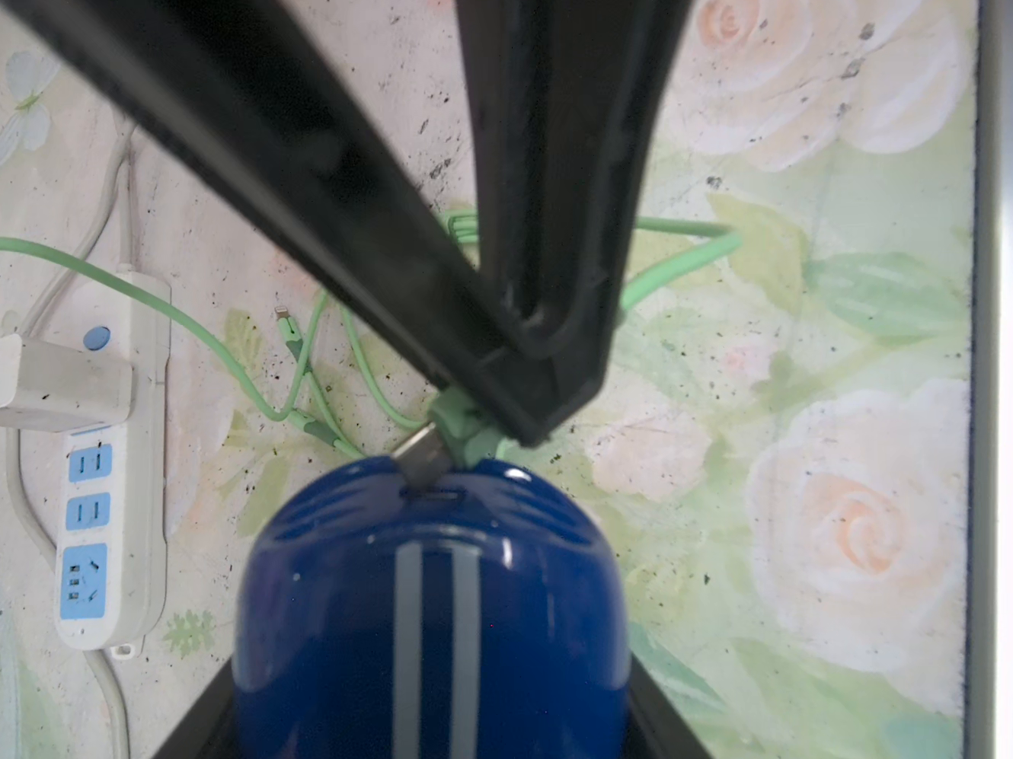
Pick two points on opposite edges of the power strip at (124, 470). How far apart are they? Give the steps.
True size ≈ 5.5 cm
Edge pixels: (62, 469), (163, 471)
Size in pixels = √((163 − 62)² + (471 − 469)²) = 101 px
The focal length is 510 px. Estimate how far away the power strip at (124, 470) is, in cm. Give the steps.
Depth = focal length × true size ÷ size in pixels = 510 × 5.5 ÷ 101 = 27.8 cm
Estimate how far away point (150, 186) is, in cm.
34.6
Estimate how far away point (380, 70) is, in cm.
28.9
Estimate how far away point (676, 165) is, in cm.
21.8
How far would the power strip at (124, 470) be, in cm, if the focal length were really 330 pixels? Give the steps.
Depth = focal length × true size ÷ size in pixels = 330 × 5.5 ÷ 101 = 18.0 cm
